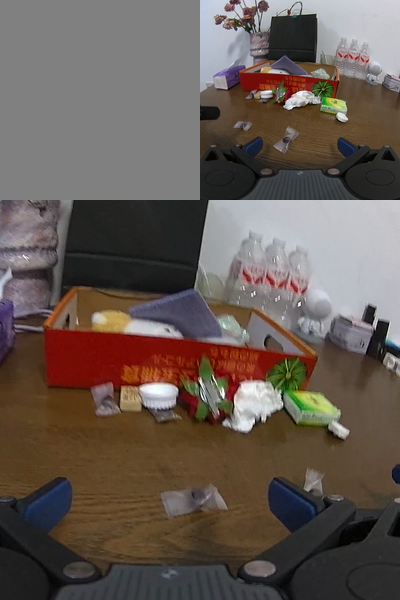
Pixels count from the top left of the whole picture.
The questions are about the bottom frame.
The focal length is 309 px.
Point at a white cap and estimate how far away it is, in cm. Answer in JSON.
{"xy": [157, 395], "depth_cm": 31.9}
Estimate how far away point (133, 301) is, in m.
0.51
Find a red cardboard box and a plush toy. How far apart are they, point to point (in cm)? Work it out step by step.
Red cardboard box: at (99, 359), depth ≈ 32.4 cm
Plush toy: at (113, 320), depth ≈ 37.1 cm
Offset in the image plane ≈ 5.7 cm
Depth offset = 37.1 − 32.4 = 4.7 cm
Total distance = √(offset in the image plane² + depth offset²) = √(5.7² + 4.7²) = 7.4 cm
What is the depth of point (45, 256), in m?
0.51
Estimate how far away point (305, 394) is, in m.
0.38
